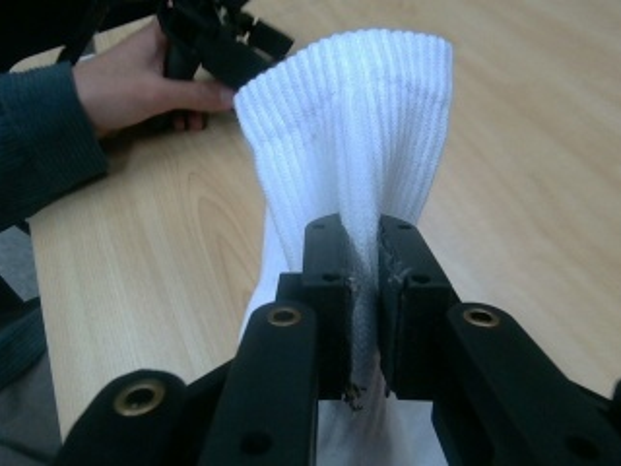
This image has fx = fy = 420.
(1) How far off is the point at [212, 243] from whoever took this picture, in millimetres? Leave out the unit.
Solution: 296
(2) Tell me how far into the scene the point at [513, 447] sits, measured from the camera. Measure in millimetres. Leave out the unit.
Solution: 49
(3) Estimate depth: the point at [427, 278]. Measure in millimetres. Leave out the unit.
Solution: 77
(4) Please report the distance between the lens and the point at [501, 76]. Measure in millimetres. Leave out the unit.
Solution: 370
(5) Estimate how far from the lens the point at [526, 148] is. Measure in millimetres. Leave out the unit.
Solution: 322
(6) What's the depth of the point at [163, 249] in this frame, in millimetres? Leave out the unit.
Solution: 297
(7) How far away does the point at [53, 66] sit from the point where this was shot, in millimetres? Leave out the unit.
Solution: 289
